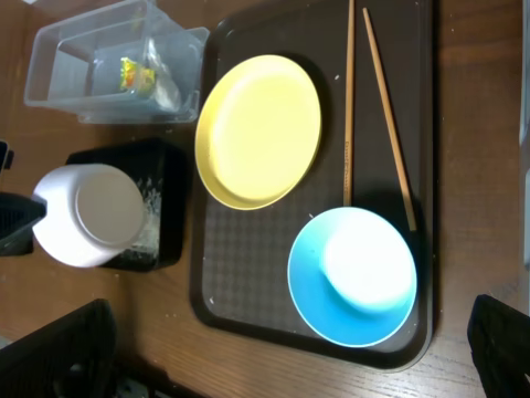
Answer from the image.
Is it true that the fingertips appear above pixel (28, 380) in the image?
Yes.
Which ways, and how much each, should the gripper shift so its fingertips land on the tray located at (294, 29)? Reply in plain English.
Approximately 0.008 meters right, 0.076 meters up and 0.401 meters forward.
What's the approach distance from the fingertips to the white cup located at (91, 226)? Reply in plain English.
The white cup located at (91, 226): 0.242 meters.
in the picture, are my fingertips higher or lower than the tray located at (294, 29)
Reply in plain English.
The fingertips are lower in the picture.
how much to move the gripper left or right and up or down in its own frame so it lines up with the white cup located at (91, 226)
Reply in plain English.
The in-plane displacement from the gripper axis to the white cup located at (91, 226) amounts to 0.197 meters left and 0.105 meters down.
